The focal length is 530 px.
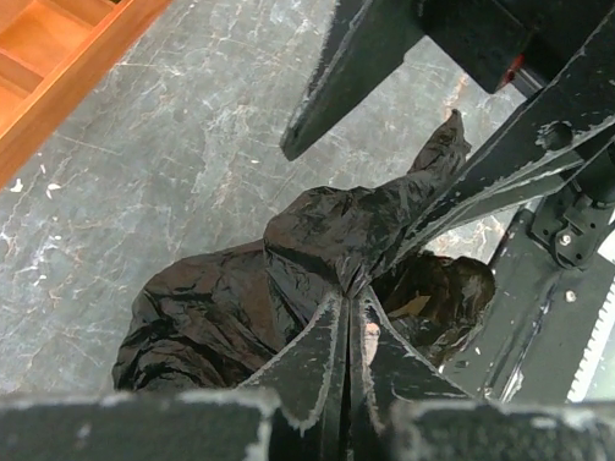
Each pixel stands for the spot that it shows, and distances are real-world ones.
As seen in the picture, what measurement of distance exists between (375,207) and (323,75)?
50mm

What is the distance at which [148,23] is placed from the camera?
0.49m

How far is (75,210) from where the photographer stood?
426 mm

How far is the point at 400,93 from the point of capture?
1.699 feet

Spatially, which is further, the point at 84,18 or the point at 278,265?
the point at 84,18

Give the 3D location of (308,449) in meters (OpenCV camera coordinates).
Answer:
(0.000, 0.018, 0.044)

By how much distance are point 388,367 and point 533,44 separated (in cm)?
14.4

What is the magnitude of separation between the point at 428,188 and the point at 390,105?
1.149 feet

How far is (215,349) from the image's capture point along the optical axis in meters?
0.21

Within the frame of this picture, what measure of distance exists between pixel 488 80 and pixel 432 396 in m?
0.16

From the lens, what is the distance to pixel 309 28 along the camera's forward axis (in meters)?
0.52

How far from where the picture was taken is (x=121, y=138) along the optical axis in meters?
0.45

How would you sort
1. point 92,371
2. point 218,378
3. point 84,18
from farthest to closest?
point 84,18, point 92,371, point 218,378

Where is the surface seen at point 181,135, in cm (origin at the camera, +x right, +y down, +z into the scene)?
(-10.6, -8.2, 46.2)

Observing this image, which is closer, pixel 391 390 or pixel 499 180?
pixel 391 390

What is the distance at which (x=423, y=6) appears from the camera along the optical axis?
7.45 inches

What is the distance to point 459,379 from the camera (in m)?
0.43

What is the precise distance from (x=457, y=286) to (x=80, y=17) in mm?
429

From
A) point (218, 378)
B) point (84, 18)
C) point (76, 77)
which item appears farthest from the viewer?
point (84, 18)

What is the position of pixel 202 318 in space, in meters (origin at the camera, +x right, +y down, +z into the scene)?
(-0.043, 0.036, 0.224)

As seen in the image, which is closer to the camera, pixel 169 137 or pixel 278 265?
pixel 278 265

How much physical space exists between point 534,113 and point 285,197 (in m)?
0.33

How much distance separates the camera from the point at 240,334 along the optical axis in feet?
0.68
